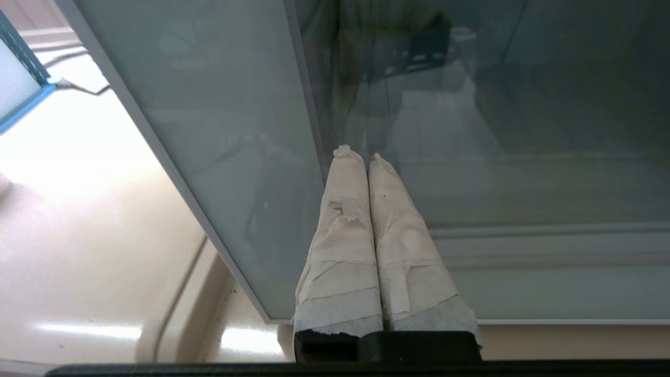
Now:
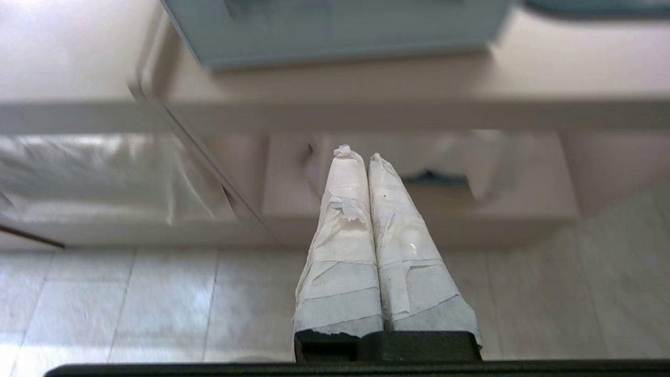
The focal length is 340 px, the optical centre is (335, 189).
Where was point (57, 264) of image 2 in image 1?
out of view
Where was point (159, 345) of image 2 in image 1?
out of view
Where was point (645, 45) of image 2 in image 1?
out of view
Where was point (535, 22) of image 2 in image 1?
out of view
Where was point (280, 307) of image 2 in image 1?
out of view
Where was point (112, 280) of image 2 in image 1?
out of view
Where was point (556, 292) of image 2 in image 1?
out of view
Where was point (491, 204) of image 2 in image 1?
out of view
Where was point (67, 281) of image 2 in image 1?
out of view
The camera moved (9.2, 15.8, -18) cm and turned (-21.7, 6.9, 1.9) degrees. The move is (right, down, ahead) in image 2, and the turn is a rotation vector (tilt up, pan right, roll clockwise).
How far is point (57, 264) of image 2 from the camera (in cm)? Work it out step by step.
Same point in image 1: out of view, so can't triangulate
Depth ≈ 129.2 cm
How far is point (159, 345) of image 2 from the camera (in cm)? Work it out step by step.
Same point in image 1: out of view, so can't triangulate
Depth ≈ 117.8 cm
